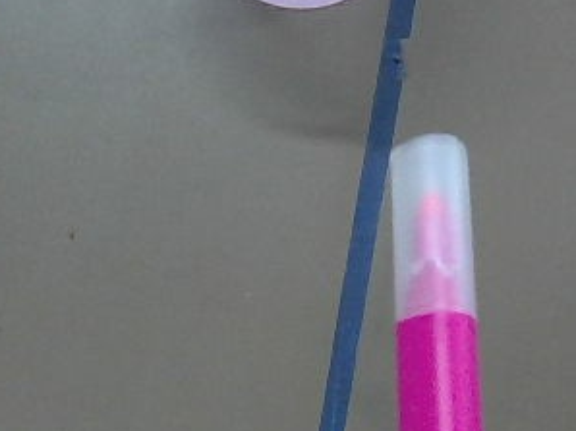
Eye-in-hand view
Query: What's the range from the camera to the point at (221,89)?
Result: About 35.7 cm
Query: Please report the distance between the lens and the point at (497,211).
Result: About 35.6 cm
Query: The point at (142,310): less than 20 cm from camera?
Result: Nope
